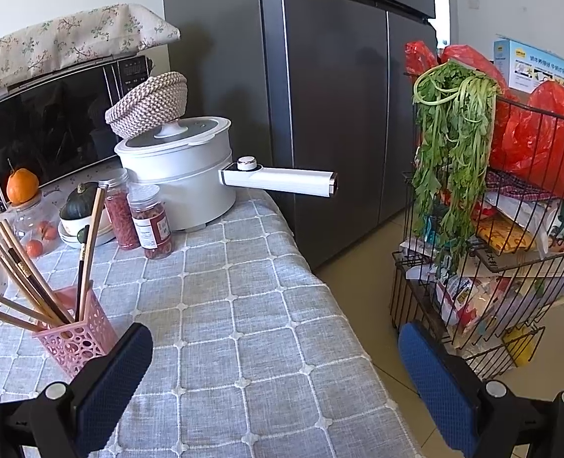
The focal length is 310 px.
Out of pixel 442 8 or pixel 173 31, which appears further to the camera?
pixel 442 8

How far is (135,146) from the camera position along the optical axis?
0.507m

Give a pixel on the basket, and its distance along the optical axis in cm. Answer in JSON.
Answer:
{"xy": [78, 335], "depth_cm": 25.7}

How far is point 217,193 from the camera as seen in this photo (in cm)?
56.9

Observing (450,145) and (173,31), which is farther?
(173,31)

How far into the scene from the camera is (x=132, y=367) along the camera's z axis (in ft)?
0.286

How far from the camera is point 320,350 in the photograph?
330mm

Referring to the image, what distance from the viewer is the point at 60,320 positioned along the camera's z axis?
10.85 inches

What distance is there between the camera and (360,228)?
0.991 meters

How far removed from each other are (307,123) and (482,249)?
18.31 inches

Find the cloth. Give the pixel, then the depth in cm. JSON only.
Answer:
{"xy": [261, 359], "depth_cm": 32.8}

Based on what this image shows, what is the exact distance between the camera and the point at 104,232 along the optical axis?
531 mm

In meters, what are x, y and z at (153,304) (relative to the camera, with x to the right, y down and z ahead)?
(-0.190, 0.111, 0.415)

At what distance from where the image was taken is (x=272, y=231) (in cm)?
55.2

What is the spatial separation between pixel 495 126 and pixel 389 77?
66.9cm

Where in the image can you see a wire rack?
(505, 235)

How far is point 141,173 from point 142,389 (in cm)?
36.0

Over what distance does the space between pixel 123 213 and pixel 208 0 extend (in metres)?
0.612

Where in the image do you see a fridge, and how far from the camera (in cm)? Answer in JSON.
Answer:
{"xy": [331, 60], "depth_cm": 63.4}

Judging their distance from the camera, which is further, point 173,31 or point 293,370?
point 173,31

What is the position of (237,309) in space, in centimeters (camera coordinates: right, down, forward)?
(-6.0, 10.9, 40.2)
